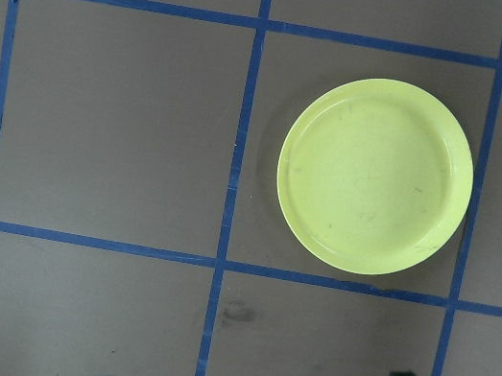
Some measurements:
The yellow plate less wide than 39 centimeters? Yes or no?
yes
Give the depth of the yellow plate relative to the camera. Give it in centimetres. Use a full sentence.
By my estimate, the yellow plate is 43 centimeters from the camera.
